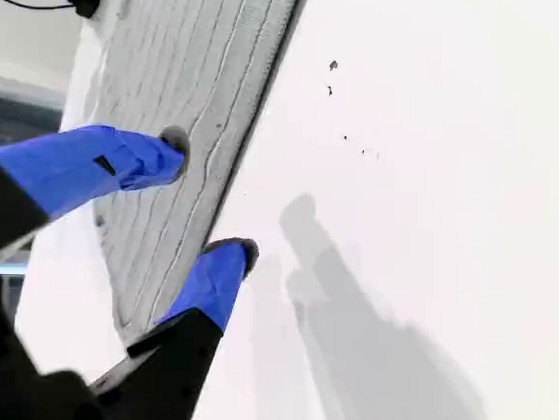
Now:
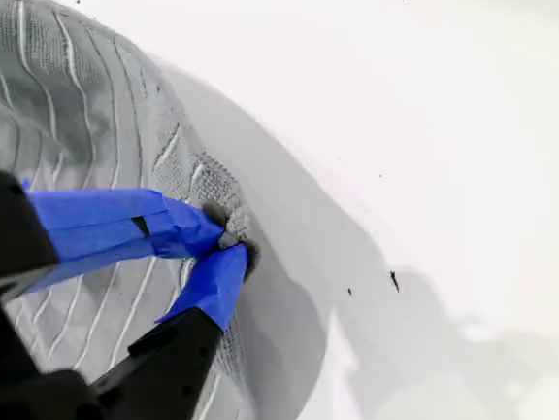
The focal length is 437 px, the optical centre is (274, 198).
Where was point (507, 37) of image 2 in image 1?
out of view
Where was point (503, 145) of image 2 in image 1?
out of view
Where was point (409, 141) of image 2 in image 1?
out of view
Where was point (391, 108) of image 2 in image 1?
out of view
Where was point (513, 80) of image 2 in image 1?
out of view
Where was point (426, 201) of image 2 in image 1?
out of view
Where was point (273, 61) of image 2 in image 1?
out of view
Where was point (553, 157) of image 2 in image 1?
out of view
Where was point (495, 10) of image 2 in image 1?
out of view
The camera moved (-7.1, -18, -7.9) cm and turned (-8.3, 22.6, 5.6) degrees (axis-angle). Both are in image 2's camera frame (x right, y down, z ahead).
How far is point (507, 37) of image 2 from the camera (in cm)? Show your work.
In image 1: out of view, so can't triangulate
Depth by eye ≈ 17.3 cm
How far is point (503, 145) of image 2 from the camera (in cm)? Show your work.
In image 1: out of view, so can't triangulate
Depth by eye ≈ 17.3 cm
